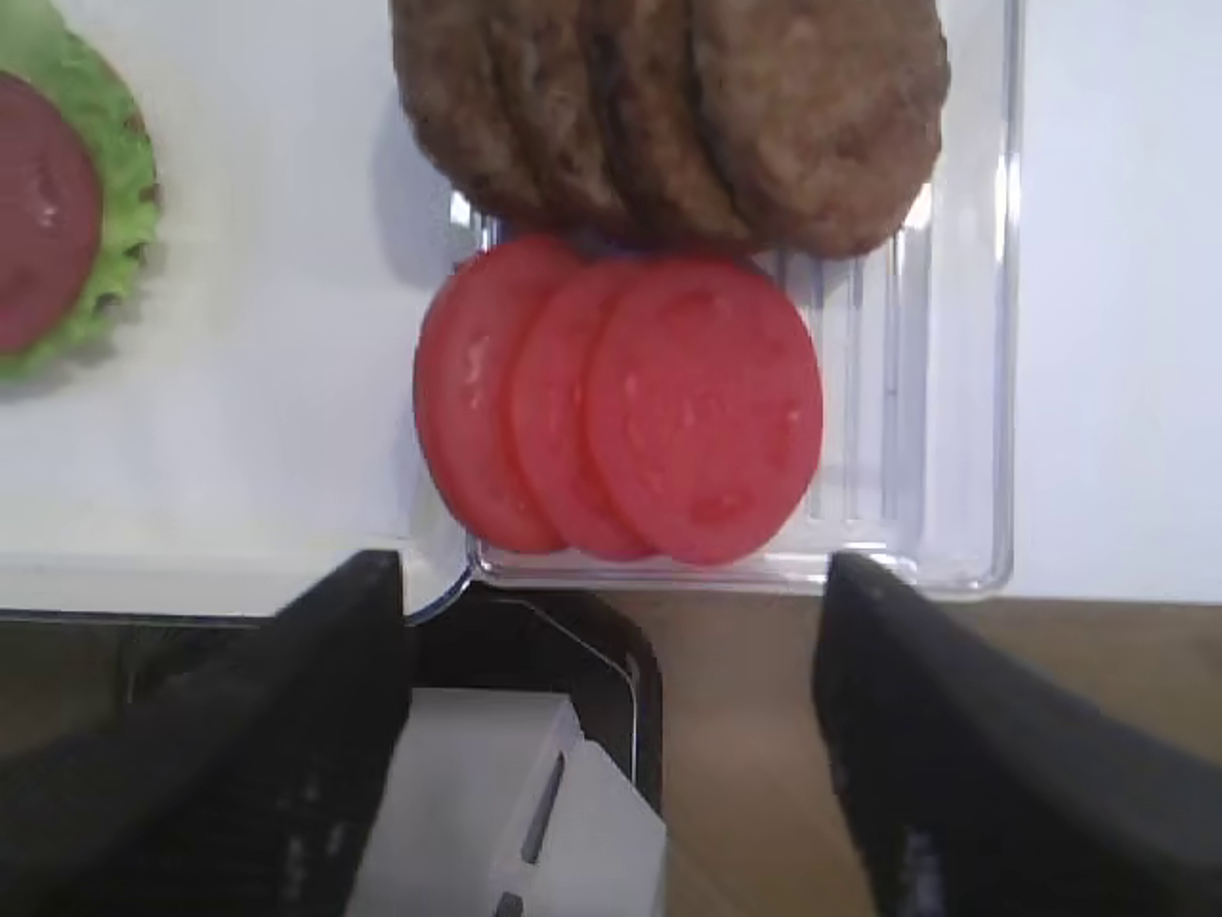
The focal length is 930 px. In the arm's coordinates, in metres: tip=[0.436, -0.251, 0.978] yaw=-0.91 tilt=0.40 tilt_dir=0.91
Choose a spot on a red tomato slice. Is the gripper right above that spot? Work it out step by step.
Red tomato slice: pixel (701, 383)
Going straight down, the gripper lands at: (655, 535)
Error right in the image ≈ 0.011 m
Error up in the image ≈ 0.038 m
Image right, in the arm's axes = (cos(yaw), sin(yaw)) = (cos(-0.91), sin(-0.91)) = (0.614, -0.790)
Image up, in the arm's axes = (-sin(yaw), cos(yaw)) = (0.790, 0.614)
Move = error right × image right + error up × image up = 0.011 × (0.614, -0.790) + 0.038 × (0.790, 0.614) = (0.037, 0.015) m
Target = tip + move = (0.436, -0.251) + (0.037, 0.015) = (0.473, -0.236) m
Length of the move = √(0.037² + 0.015²) = 0.040 m
Lined up (within 0.02 m)? 0.040 ≥ 0.02, so no
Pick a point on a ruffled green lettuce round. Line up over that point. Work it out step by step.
Ruffled green lettuce round: pixel (41, 52)
Going straight down, the gripper lands at: (655, 535)
Error right in the image ≈ -0.171 m
Error up in the image ≈ 0.129 m
Image right, in the arm's axes = (cos(yaw), sin(yaw)) = (cos(-0.91), sin(-0.91)) = (0.614, -0.790)
Image up, in the arm's axes = (-sin(yaw), cos(yaw)) = (0.790, 0.614)
Move = error right × image right + error up × image up = -0.171 × (0.614, -0.790) + 0.129 × (0.790, 0.614) = (-0.003, 0.214) m
Target = tip + move = (0.436, -0.251) + (-0.003, 0.214) = (0.433, -0.037) m
Length of the move = √((-0.003)² + 0.214²) = 0.214 m
Lined up before the move (within 0.02 m)? 0.214 ≥ 0.02, so no
